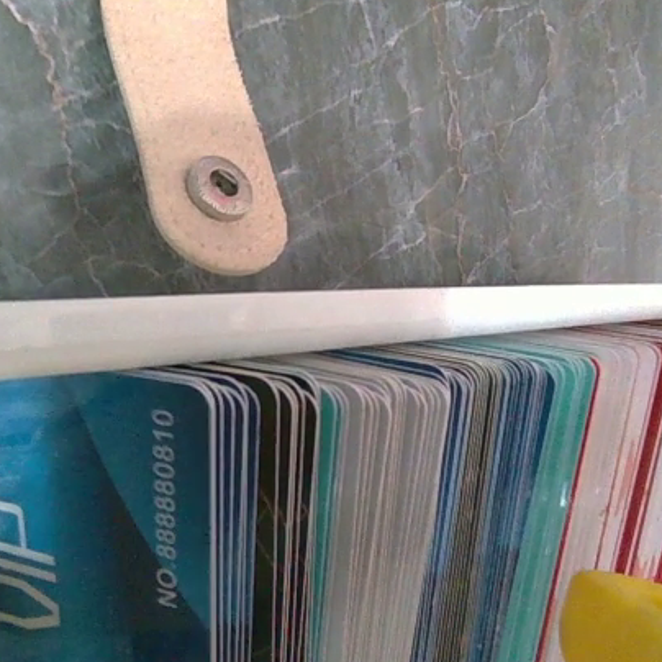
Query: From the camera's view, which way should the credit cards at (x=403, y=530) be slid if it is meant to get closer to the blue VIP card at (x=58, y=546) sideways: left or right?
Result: left
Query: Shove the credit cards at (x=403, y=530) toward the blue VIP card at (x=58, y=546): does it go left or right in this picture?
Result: left
